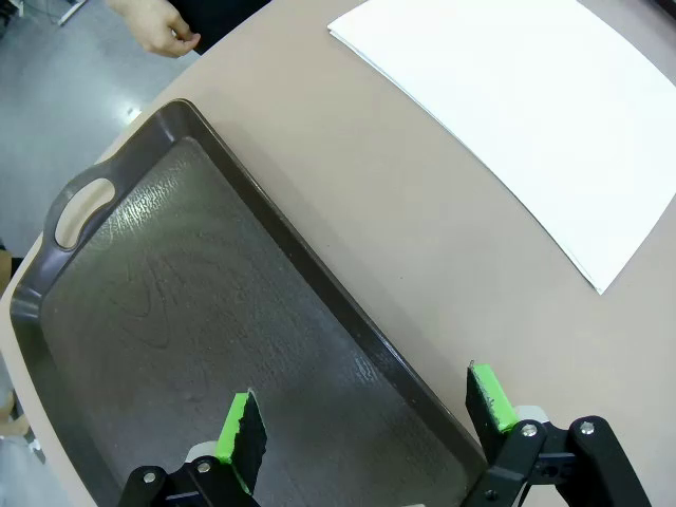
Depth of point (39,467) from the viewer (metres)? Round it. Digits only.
1.04
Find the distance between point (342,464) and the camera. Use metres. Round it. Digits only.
0.23
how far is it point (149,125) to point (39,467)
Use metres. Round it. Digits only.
1.63
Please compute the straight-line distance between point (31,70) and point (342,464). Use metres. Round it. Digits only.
2.91
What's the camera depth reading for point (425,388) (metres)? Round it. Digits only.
0.21
